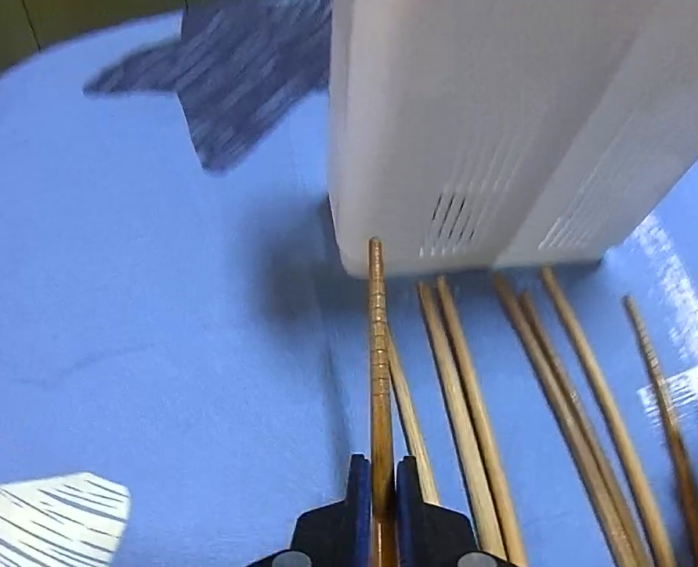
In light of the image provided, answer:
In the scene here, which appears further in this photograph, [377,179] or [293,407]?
[293,407]

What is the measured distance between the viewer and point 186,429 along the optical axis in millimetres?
167

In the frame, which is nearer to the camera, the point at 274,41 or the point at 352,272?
the point at 352,272

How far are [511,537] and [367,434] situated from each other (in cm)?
6.6

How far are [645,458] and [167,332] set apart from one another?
0.211m

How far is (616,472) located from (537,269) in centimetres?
9.9

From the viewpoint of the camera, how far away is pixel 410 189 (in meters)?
0.152

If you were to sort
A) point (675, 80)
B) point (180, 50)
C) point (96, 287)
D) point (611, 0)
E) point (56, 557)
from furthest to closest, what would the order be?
point (180, 50), point (96, 287), point (56, 557), point (675, 80), point (611, 0)

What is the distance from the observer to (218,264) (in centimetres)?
20.4

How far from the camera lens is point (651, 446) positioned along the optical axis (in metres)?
0.173

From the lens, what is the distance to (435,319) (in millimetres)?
194

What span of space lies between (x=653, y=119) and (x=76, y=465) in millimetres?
239

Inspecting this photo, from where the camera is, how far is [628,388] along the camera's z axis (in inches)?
7.35

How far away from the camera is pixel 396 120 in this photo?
0.124m

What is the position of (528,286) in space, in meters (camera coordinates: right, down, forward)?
(0.081, 0.000, 0.209)

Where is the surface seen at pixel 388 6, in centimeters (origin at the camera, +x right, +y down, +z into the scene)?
(0.8, -6.2, 9.4)

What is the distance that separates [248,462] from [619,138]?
0.170m

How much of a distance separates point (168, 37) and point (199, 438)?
281mm

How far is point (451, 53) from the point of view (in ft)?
0.342

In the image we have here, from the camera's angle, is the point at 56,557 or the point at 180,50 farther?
the point at 180,50

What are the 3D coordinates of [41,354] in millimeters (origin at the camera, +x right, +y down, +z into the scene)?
(-135, 26, 179)

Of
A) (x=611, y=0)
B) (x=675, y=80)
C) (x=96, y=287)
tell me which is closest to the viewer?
(x=611, y=0)

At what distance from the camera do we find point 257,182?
228 millimetres
